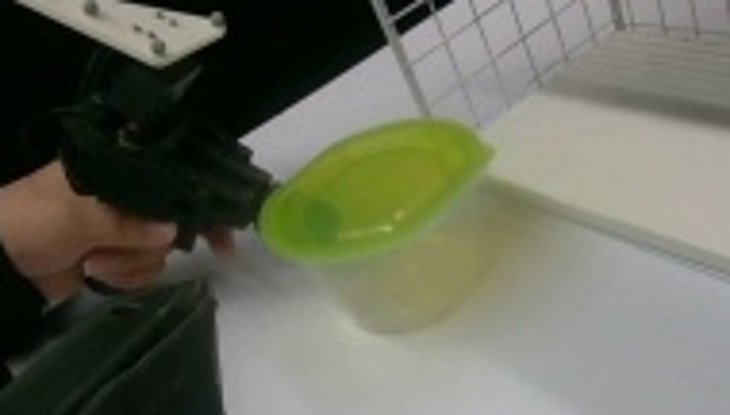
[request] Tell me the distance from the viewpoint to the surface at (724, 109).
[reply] Around 39.8 cm.
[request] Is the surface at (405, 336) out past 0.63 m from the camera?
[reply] no
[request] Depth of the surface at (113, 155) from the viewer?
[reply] Estimated at 41.6 cm.
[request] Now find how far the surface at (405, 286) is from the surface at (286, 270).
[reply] I'd say 11.4 cm.
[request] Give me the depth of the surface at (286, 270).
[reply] Roughly 47.0 cm.
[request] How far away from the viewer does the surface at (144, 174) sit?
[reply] Roughly 41.8 cm from the viewpoint.
